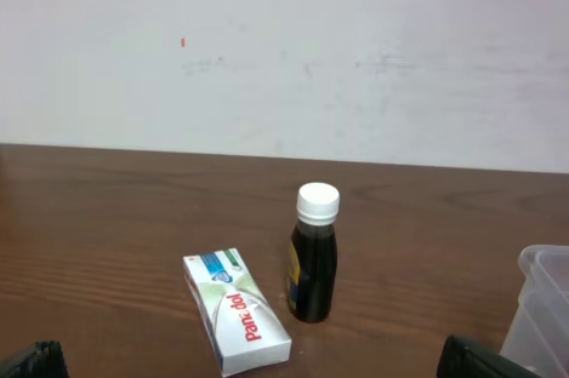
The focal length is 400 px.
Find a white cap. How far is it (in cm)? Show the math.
Position in the image: (319, 195)
Opposite edges: (318, 183), (318, 225)
Size in the image = 225 - 183 = 42 px
True size ≈ 3.1 cm
Depth = focal length × true size / size in the image = 400 × 3.1 / 42 = 29.5 cm
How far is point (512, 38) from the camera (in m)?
0.469
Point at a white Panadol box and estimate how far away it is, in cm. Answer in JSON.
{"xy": [249, 338], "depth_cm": 27.4}
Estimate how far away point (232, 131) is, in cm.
58.5
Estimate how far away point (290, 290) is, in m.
0.321
